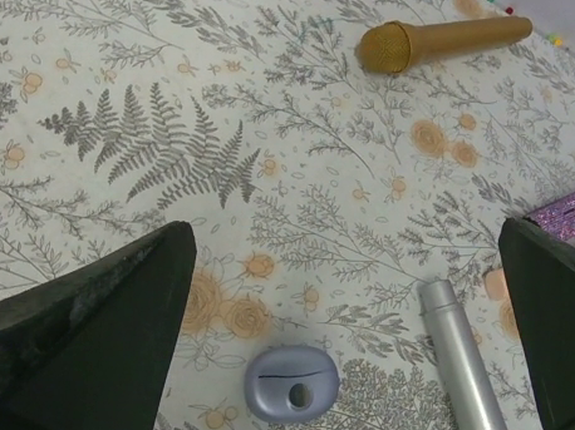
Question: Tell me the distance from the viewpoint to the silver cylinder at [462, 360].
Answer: 40.3 cm.

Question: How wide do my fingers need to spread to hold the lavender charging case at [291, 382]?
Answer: 6.3 cm.

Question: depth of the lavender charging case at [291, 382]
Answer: 34.9 cm.

